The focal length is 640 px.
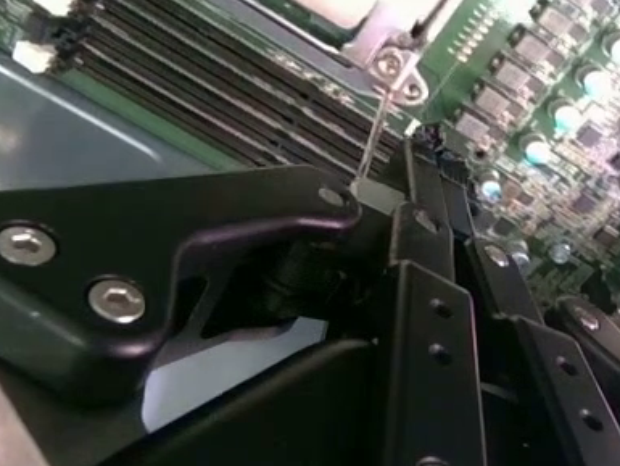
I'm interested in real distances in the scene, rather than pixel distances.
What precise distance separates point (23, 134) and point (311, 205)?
0.129m

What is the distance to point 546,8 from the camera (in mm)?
180

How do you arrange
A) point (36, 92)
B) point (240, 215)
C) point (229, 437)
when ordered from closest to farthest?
point (229, 437)
point (240, 215)
point (36, 92)

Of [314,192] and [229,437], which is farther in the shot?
[314,192]

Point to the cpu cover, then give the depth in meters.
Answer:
[380, 26], 0.190 meters

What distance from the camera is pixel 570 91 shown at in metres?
0.198

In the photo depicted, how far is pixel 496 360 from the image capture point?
10.0 centimetres

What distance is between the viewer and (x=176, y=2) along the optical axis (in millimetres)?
200

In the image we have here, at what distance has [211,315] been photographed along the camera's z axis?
104mm

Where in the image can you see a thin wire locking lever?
(374, 126)

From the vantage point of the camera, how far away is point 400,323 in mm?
86

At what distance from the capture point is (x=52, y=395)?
0.072m

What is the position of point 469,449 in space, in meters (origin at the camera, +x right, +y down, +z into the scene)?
(0.018, 0.024, 0.070)

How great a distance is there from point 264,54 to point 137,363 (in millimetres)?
152

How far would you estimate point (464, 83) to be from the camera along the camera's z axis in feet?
0.664

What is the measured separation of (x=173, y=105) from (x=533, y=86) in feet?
0.393

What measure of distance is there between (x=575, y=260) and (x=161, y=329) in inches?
7.76

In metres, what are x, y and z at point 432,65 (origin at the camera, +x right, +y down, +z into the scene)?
(0.040, -0.054, 0.201)

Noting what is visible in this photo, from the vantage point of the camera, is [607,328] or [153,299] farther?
[607,328]
